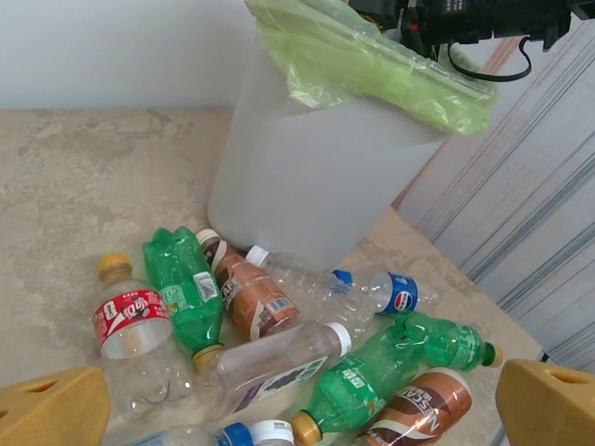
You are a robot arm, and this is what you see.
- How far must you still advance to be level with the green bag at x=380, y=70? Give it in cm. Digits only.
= 27.2
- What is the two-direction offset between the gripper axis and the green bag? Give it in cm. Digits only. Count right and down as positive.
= (6.5, -5.6)
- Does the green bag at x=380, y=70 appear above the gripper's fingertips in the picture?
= yes
